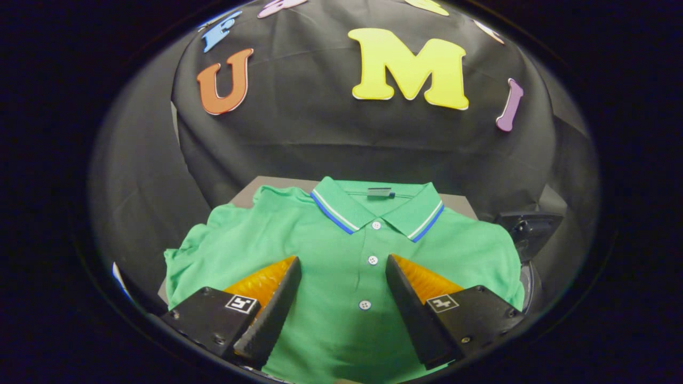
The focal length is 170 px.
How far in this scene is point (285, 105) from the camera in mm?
446

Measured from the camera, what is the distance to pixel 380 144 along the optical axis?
517 millimetres

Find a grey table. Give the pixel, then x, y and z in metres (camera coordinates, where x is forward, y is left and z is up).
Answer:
[458, 202], at (0.218, -0.168, -0.016)

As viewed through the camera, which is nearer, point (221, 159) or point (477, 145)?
point (477, 145)

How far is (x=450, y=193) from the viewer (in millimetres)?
625

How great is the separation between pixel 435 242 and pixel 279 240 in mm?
155

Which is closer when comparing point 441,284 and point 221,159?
point 441,284

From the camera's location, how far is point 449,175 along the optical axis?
22.40 inches

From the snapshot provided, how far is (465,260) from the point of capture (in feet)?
0.400

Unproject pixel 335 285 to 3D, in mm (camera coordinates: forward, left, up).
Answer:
(121, 9, -85)

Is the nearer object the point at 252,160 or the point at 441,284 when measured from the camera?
the point at 441,284

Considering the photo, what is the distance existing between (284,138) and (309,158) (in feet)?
0.394

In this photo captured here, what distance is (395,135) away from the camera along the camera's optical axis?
490 millimetres

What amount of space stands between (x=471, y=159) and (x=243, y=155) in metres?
0.884

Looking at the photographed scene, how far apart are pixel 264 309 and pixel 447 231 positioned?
0.612 ft

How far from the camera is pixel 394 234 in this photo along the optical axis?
16.4 cm

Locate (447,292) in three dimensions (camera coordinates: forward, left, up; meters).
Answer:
(0.075, -0.063, -0.071)

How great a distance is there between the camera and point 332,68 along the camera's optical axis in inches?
14.14
